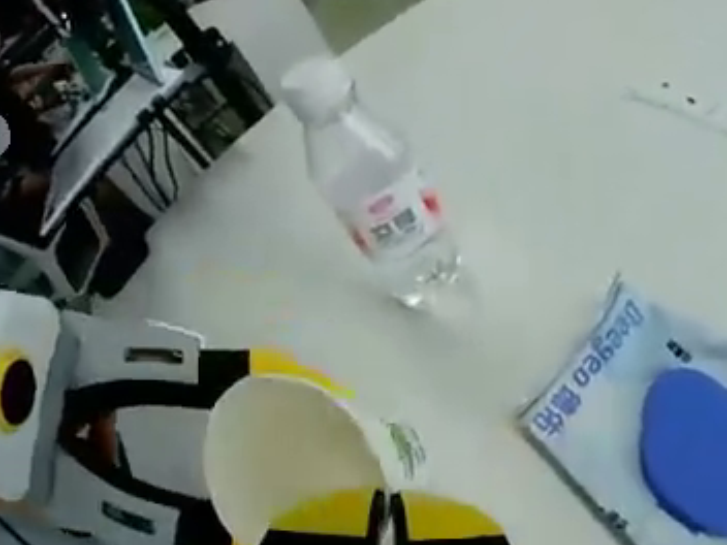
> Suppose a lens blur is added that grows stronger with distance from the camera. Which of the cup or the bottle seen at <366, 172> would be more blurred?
the bottle
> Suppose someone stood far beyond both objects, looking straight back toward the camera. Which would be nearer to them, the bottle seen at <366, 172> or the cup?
the bottle
